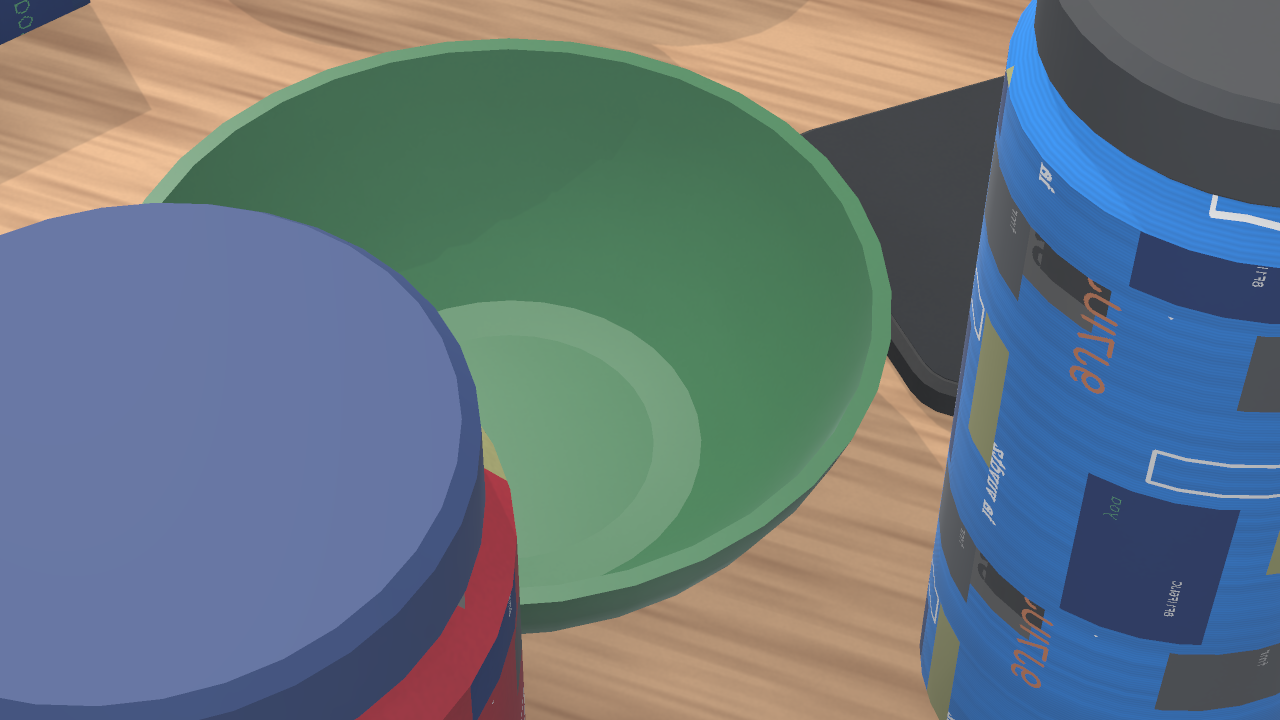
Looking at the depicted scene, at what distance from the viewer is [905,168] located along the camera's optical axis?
461 millimetres

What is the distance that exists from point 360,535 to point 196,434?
0.02m

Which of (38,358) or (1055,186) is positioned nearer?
(38,358)

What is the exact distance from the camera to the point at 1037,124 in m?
0.29

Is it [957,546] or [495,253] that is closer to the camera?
[957,546]

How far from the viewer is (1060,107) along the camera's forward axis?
29.2 centimetres

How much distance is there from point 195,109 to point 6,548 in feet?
0.81

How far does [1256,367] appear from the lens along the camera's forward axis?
0.29 meters

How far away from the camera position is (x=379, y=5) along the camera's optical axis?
19.91 inches

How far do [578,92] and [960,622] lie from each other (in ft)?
0.42

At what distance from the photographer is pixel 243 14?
503mm

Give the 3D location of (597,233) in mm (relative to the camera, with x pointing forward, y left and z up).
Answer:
(441, 8, 23)

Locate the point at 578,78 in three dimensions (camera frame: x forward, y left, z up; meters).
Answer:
(0.435, 0.011, 0.049)

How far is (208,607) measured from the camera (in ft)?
0.80

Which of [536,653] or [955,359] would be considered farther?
[955,359]

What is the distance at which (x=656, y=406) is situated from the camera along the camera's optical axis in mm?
426

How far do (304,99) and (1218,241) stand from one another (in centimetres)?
19.3
